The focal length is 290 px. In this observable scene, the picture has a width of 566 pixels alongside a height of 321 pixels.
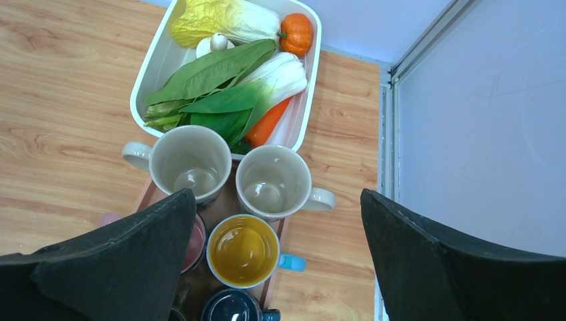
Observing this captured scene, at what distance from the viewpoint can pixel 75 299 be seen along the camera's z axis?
0.202ft

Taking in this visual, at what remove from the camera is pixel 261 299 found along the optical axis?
1.360ft

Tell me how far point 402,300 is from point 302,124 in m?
0.391

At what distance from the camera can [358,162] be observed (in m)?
0.561

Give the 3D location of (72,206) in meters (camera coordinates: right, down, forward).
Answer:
(-0.317, 0.072, 0.432)

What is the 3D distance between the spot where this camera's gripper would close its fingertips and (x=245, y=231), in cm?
22.8

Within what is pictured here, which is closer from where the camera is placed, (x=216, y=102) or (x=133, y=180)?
(x=216, y=102)

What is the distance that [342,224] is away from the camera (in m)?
0.509

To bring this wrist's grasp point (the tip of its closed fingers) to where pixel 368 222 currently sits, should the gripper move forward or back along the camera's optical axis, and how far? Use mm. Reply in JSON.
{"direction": "back", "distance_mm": 20}

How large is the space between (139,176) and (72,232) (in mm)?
121

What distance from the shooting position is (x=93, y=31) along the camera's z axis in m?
0.541

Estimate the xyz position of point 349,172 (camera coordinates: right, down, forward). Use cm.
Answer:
(13.2, 2.7, 54.9)

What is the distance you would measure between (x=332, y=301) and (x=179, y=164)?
32.4 centimetres

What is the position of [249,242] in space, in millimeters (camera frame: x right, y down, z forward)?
(-39, 106, 364)

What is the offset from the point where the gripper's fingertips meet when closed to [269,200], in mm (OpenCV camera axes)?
(-12, 51, 325)

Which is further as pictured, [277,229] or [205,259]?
[277,229]

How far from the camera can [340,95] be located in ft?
1.993

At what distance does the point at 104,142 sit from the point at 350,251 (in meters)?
0.456

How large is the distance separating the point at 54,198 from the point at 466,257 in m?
0.533

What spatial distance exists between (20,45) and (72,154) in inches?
9.23

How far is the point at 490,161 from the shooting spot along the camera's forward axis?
400mm

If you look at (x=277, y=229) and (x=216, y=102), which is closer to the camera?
(x=216, y=102)

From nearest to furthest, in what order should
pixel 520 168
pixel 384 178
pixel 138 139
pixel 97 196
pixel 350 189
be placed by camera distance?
pixel 520 168, pixel 97 196, pixel 138 139, pixel 350 189, pixel 384 178

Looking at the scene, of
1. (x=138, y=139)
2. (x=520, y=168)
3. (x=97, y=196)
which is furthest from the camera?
(x=138, y=139)

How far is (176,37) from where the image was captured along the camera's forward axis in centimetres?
51.5

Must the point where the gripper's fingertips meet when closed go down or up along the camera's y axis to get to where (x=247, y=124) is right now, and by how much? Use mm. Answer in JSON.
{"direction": "up", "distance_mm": 69}

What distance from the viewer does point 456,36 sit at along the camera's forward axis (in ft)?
1.717
